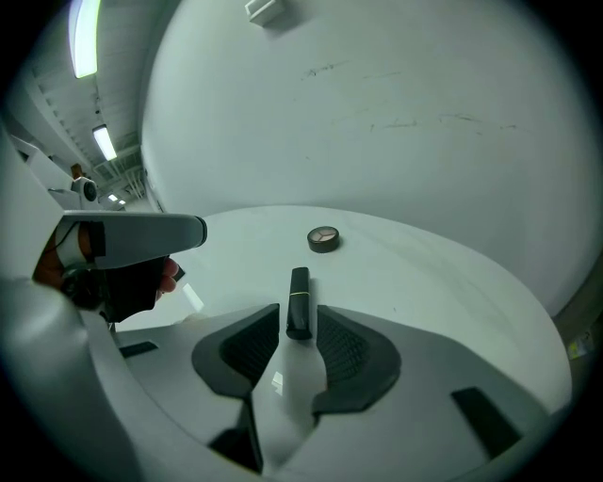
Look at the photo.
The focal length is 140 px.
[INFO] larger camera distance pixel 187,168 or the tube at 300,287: pixel 187,168
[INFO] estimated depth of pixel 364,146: 10.0 inches
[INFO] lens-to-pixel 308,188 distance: 15.0 inches
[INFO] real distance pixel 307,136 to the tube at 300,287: 13.3 inches
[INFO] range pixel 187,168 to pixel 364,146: 40.7 inches
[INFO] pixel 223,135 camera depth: 17.0 inches
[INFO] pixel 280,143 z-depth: 13.7 inches
